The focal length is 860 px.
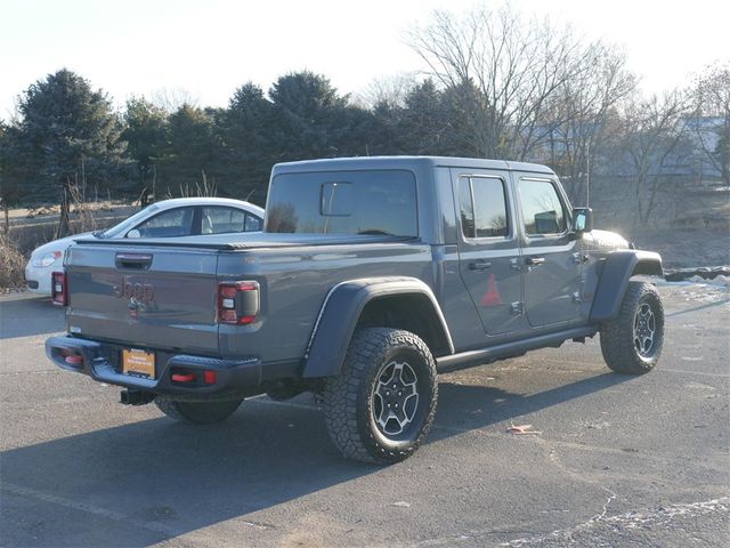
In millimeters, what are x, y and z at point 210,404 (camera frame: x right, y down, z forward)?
(-1189, 1005, 6598)

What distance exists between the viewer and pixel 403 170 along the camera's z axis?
629 cm

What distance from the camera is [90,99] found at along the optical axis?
3472 cm

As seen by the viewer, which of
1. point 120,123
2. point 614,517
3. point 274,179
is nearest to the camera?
point 614,517

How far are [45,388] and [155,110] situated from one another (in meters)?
41.5

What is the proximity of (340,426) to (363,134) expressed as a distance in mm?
32025

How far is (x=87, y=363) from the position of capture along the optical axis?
5.47 m

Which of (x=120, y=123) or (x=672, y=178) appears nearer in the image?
(x=672, y=178)

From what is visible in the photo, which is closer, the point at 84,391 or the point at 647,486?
the point at 647,486

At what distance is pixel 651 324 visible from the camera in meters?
8.45

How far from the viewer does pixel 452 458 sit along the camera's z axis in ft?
18.6

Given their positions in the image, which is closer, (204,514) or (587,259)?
(204,514)

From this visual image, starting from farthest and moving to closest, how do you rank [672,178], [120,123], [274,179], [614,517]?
[120,123] → [672,178] → [274,179] → [614,517]

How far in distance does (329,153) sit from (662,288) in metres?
23.2

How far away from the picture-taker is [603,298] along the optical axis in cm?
777

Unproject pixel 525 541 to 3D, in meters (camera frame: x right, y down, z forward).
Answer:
(0.79, 1.32, 4.24)

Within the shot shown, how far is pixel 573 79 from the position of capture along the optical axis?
27.9m

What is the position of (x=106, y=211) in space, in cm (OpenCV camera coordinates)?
(-653, -157, 2167)

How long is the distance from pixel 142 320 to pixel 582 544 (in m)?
2.84

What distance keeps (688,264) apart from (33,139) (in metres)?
25.0

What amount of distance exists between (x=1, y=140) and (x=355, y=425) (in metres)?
33.2

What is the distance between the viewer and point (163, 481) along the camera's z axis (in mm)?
5281

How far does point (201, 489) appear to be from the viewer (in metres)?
5.13
